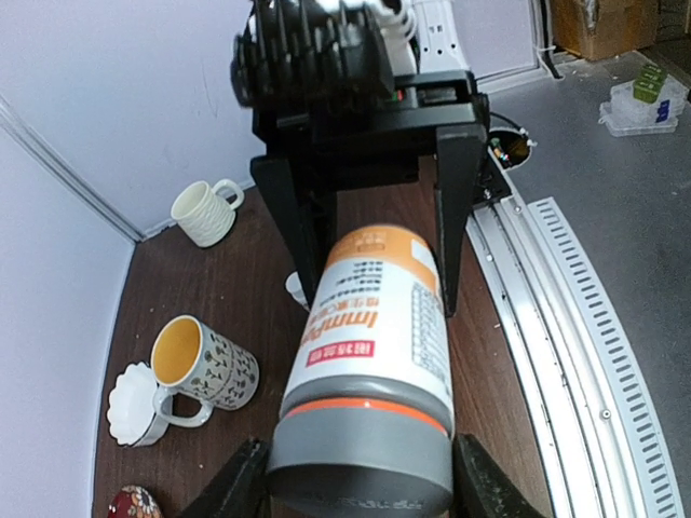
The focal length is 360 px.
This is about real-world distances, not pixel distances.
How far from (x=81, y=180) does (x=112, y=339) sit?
382mm

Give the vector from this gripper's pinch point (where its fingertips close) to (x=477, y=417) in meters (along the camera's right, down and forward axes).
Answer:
(0.124, 0.098, 0.244)

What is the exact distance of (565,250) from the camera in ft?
1.271

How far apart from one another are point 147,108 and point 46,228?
1.091 ft

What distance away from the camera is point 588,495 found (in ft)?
0.815

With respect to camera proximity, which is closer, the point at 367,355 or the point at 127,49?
the point at 367,355

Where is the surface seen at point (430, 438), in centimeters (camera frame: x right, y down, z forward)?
(1.7, 3.9, 7.8)

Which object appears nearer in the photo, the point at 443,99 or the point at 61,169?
the point at 443,99

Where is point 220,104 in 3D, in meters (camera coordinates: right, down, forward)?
(-0.257, -0.316, 0.614)

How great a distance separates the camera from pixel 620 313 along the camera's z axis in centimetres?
32.4

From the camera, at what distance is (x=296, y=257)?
0.521 ft

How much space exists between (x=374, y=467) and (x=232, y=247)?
0.599 meters

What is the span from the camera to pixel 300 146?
0.162m

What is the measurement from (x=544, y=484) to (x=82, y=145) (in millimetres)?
969

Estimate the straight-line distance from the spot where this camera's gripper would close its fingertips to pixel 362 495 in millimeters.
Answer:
22

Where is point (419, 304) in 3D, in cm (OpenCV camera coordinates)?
(1.9, 1.1, 10.9)

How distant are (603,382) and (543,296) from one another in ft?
0.391

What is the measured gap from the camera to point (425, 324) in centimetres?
10.5

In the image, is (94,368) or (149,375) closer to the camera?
(149,375)

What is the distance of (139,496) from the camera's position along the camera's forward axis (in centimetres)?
40.4

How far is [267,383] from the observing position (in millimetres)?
448

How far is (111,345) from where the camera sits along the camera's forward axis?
0.623 metres

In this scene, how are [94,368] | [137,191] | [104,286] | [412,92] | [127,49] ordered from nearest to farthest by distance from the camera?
[412,92] < [127,49] < [94,368] < [104,286] < [137,191]

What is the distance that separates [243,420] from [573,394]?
1.287ft

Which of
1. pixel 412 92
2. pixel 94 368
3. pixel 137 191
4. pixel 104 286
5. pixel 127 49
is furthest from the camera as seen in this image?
pixel 137 191

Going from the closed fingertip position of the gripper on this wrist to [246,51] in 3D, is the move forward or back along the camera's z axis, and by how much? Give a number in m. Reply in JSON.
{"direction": "back", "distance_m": 0.018}

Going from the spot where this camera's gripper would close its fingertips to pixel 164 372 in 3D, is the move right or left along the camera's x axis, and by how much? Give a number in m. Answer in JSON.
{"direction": "left", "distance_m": 0.229}
